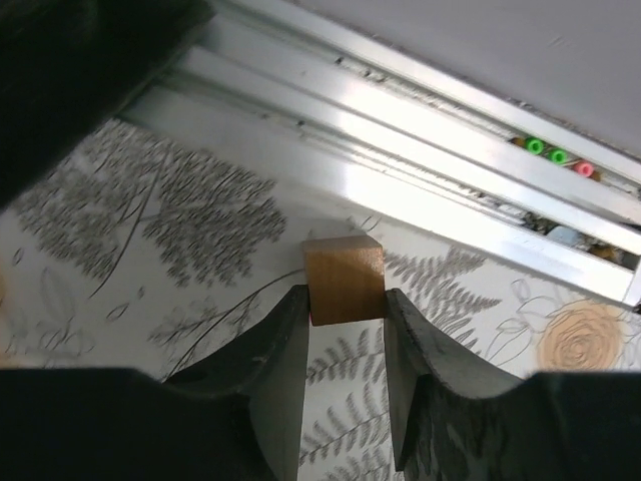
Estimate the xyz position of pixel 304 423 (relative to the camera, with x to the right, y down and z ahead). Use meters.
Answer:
(-0.006, 0.074, 0.174)

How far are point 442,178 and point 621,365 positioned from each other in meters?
0.12

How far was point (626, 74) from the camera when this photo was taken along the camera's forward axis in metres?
0.15

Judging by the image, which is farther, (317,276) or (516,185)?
(516,185)

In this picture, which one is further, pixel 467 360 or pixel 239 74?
pixel 239 74

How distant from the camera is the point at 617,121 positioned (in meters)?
0.19

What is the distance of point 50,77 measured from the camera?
14.5 cm

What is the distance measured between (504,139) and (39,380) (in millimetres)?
222

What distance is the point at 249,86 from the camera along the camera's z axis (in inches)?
6.83

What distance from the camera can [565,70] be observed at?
0.17 metres

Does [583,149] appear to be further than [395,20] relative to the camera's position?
Yes

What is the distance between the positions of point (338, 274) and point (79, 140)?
0.10 meters

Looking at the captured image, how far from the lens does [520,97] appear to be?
8.14 inches

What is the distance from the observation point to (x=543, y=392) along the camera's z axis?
3.2 cm

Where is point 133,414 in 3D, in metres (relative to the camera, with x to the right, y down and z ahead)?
(-0.014, 0.014, 0.034)

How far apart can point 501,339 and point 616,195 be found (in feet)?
0.38

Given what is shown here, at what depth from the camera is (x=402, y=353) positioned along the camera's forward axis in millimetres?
89

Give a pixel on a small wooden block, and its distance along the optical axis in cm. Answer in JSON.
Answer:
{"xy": [344, 273], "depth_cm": 13.9}
